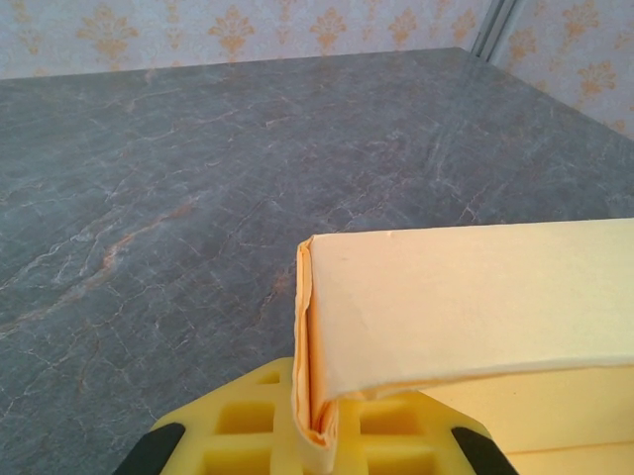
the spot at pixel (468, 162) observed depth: 41.5 cm
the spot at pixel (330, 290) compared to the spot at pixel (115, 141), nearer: the spot at pixel (330, 290)
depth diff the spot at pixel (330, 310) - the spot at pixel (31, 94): -30.8 cm
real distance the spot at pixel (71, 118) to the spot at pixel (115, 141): 5.6 cm
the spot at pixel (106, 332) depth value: 21.8 cm
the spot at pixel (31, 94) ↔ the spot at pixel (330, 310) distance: 44.1 cm
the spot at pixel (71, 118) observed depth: 35.7 cm
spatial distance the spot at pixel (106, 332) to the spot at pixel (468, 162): 36.9 cm
